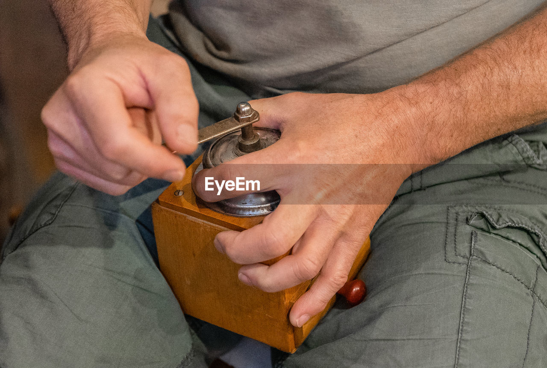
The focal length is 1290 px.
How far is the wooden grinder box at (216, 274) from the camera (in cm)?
94.6
